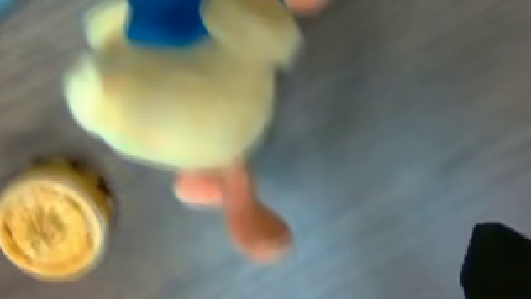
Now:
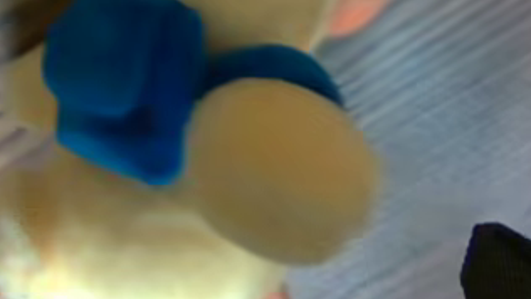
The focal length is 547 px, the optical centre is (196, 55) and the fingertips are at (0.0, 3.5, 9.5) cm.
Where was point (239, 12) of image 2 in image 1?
out of view
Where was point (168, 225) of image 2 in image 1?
[181, 83]
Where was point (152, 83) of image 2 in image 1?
out of view
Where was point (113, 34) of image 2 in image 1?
out of view
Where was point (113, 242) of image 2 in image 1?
[150, 85]
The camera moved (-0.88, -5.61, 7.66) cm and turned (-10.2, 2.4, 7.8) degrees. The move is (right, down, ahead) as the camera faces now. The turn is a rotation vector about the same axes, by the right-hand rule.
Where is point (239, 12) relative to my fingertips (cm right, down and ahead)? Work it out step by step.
Same point in image 1: out of view, so can't triangulate
Depth ≈ 9.9 cm
Right of the camera = (x − centre x) × depth / focal length = (239 − 196) × 9.9 / 547 = 0.8 cm
Down from the camera = (y − centre y) × depth / focal length = (12 − 55) × 9.9 / 547 = -0.8 cm
From the fingertips = (right, down, depth) − fingertips = (0.8, -0.8, 9.9) − (0.0, 3.5, 9.5) = (0.8, -4.3, 0.4) cm
Between the fingers? no
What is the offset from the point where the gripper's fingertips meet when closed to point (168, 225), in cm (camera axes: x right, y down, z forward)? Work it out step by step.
Same point in image 1: (181, 83)
Lens distortion: small
Without the rotation = (181, 83) rotated by (10.2, -2.4, -7.8) degrees = (155, -11)
Shift in y = -11 − 225 = -236 px
Pixels from centre = -11 − 55 = -66 px
Depth = (focal length × move down − pixels from centre × move ahead) / shift = (547 × (-5.61) − (-66) × 7.66) / (-236) = (-3068.67 − (-505.56)) / (-236) = -2563.11 / (-236) = 10.9 cm
Right of the camera = (x − centre x) × depth / focal length = (168 − 196) × 10.9 / 547 = -0.6 cm
Down from the camera = (y − centre y) × depth / focal length = (225 − 55) × 10.9 / 547 = 3.4 cm
From the fingertips = (right, down, depth) − fingertips = (-0.6, 3.4, 10.9) − (0.0, 3.5, 9.5) = (-0.6, -0.1, 1.4) cm
Between the fingers? maybe
